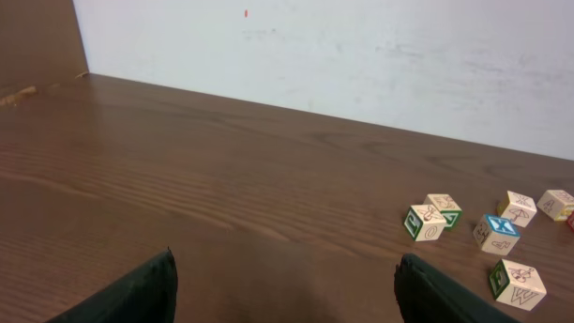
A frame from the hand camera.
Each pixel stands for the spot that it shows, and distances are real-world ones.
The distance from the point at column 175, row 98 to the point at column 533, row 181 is 648 mm.
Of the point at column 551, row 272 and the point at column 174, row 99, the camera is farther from the point at column 174, row 99.
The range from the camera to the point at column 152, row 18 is 584 mm.
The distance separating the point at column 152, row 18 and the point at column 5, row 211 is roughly 428 mm.
